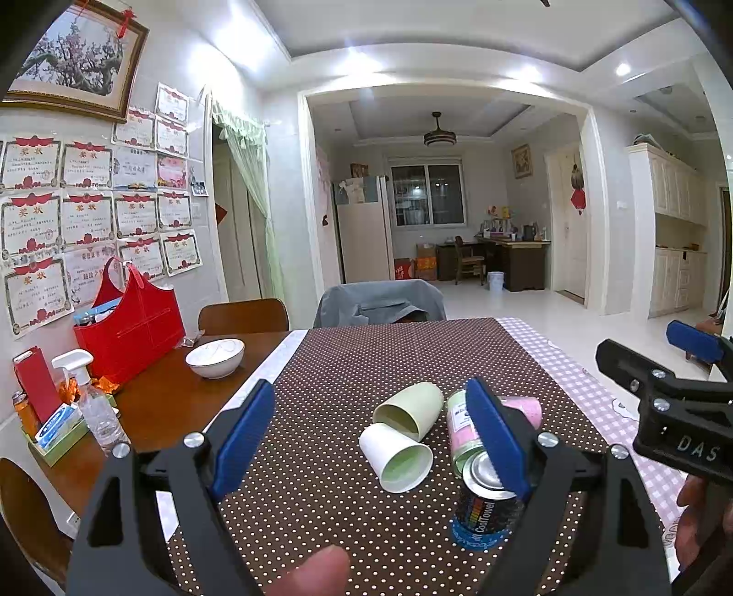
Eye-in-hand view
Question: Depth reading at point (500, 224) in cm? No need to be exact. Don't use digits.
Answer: Four hundred sixty-six centimetres

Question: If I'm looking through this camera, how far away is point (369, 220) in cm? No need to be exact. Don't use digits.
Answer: Three hundred eighty-five centimetres

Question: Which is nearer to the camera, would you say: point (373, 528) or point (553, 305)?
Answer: Point (373, 528)

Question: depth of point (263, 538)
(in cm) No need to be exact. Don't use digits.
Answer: Twenty-three centimetres

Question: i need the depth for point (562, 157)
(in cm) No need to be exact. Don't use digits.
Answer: Two hundred eighty-eight centimetres

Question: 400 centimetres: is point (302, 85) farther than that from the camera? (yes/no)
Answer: No

